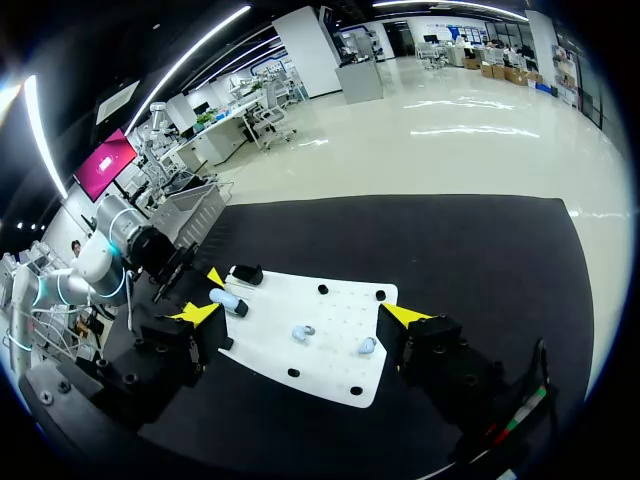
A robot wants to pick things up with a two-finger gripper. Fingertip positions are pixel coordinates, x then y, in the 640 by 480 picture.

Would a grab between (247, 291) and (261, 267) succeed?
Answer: Yes

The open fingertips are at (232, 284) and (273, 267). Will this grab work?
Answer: No

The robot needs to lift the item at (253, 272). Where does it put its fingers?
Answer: [[249, 292], [266, 267]]

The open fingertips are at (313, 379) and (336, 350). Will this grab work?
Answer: No

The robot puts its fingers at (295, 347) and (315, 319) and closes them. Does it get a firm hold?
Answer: Yes

